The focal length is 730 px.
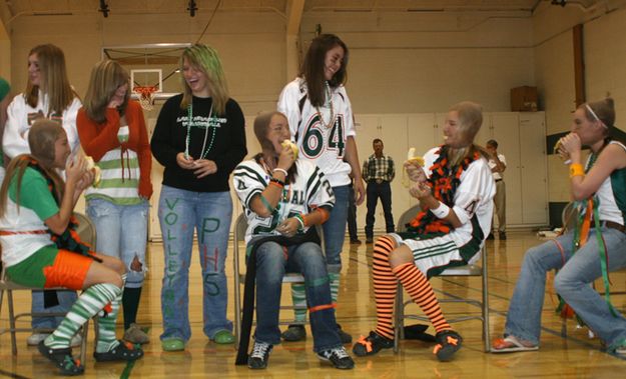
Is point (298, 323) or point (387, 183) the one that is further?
point (387, 183)

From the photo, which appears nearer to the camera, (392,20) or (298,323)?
(298,323)

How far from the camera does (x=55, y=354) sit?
10.2 feet

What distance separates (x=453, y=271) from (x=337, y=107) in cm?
109

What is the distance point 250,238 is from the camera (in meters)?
3.54

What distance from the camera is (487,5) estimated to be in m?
14.1

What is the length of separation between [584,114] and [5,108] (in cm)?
297

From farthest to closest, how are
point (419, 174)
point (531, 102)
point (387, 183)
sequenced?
point (531, 102) > point (387, 183) > point (419, 174)

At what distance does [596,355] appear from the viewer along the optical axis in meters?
3.37

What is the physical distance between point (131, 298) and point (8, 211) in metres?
0.92

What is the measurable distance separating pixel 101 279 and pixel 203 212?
2.45 ft

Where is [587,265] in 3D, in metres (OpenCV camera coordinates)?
(1.27, 0.35, 3.39)

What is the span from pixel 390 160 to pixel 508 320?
807 centimetres

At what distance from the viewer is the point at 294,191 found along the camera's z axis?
3.53m

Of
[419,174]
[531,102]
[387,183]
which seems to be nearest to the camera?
[419,174]

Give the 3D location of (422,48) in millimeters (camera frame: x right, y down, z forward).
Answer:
(2093, -2707, 13992)

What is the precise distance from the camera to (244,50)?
13477 mm

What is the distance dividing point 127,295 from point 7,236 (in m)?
0.85

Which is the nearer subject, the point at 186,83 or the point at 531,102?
the point at 186,83

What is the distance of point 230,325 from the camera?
389 centimetres

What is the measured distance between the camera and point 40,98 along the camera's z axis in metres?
3.81

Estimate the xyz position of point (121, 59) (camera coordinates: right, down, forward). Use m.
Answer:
(-3.38, -2.30, 12.89)

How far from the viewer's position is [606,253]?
3.42 m
